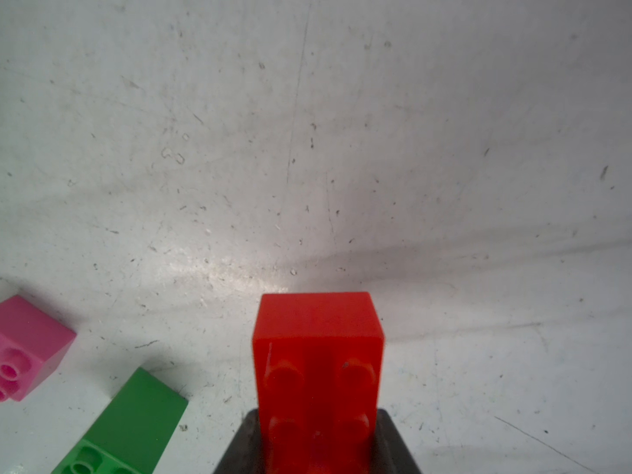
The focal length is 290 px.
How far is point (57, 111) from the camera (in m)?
0.11
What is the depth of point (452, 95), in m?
0.10
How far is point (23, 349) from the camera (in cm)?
12.5
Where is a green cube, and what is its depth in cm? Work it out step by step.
Pixel: (111, 461)
Endpoints: (94, 422), (153, 470)
Span in pixels = √((153 - 94)² + (470 - 422)²) = 76 px
Actual span ≈ 3.1 cm
Distance from the camera = focal length · actual span / span in pixels = 290 · 3.1 / 76 = 11.8 cm
